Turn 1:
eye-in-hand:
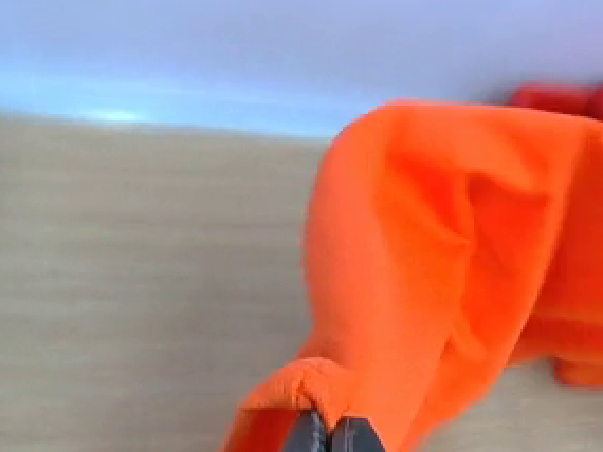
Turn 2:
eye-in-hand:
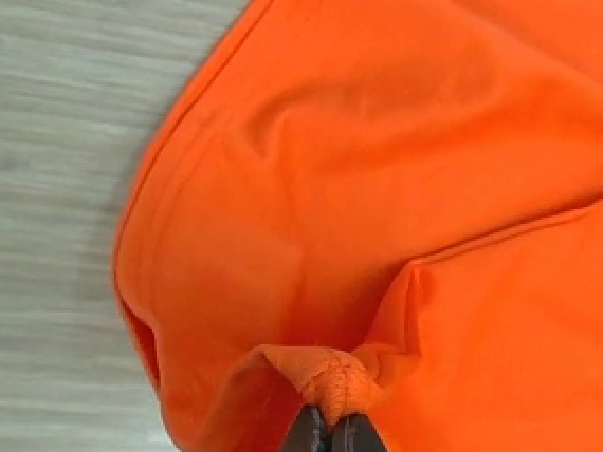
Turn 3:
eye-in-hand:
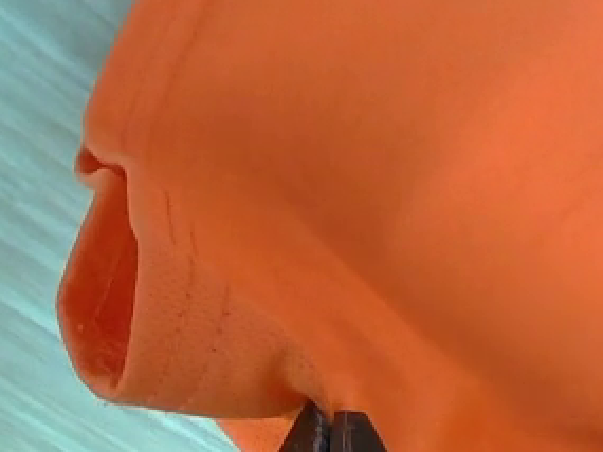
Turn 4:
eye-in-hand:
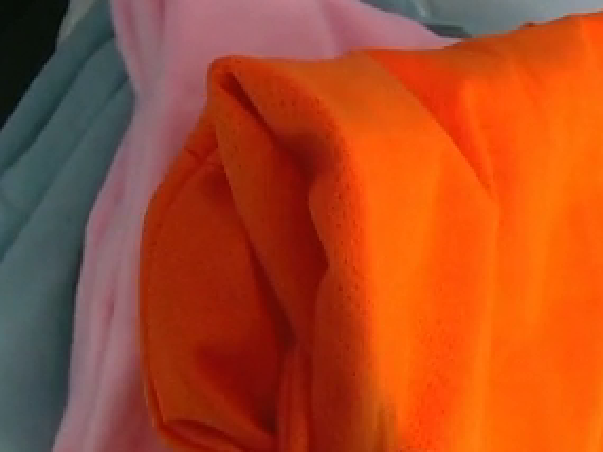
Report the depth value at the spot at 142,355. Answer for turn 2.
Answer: Depth: 33.2cm.
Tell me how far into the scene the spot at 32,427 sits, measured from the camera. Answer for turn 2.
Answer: I'd say 32.3cm.
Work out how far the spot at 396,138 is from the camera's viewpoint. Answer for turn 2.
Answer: About 36.1cm from the camera.
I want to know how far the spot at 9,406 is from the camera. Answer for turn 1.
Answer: I'd estimate 57.8cm.
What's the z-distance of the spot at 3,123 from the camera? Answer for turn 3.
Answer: About 22.9cm.
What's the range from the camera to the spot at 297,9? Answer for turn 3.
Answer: 22.4cm from the camera.
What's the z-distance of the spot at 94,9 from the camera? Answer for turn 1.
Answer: It's about 66.1cm away.
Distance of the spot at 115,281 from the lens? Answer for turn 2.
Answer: About 33.1cm from the camera.
